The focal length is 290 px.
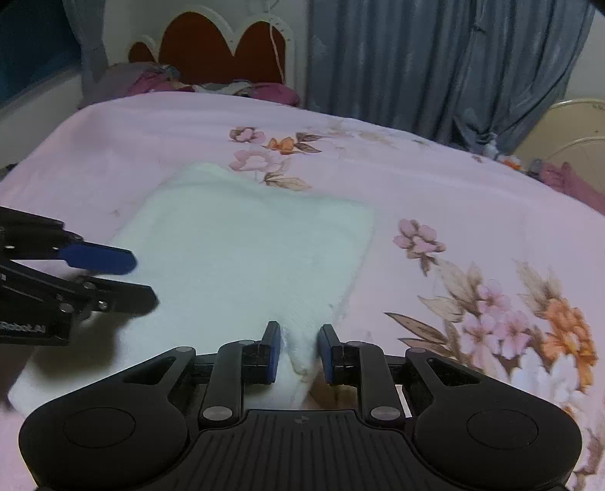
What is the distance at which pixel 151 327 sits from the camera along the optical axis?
0.448ft

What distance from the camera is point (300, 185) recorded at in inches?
10.18

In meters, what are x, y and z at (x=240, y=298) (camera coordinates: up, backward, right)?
(-0.029, -0.153, -0.034)

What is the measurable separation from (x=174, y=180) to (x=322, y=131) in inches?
7.56

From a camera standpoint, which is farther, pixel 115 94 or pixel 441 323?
pixel 115 94

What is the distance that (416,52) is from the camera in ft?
3.46

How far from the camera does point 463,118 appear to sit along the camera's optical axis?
3.815 feet

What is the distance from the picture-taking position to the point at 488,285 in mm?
184

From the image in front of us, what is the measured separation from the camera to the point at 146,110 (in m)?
0.39

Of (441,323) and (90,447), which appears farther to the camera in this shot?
(441,323)

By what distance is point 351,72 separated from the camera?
1.24 meters

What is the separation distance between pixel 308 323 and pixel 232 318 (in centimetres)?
4.0

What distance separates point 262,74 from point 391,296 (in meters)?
1.63

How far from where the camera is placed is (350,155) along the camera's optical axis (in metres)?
0.30

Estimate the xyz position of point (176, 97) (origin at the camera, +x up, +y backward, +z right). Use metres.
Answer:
(0.285, -0.452, -0.237)

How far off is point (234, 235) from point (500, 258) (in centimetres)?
22.3

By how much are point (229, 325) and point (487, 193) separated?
30.6cm

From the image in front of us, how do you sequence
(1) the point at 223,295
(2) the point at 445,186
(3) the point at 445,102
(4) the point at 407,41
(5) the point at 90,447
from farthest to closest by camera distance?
(3) the point at 445,102, (4) the point at 407,41, (2) the point at 445,186, (1) the point at 223,295, (5) the point at 90,447

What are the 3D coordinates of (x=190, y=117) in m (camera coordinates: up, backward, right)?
(0.190, -0.367, -0.163)

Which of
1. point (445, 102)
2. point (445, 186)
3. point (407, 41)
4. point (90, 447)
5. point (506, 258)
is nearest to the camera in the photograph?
point (90, 447)

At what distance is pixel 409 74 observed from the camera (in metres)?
1.14

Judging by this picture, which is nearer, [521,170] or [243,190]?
[243,190]

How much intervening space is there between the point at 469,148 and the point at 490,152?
11.3 cm
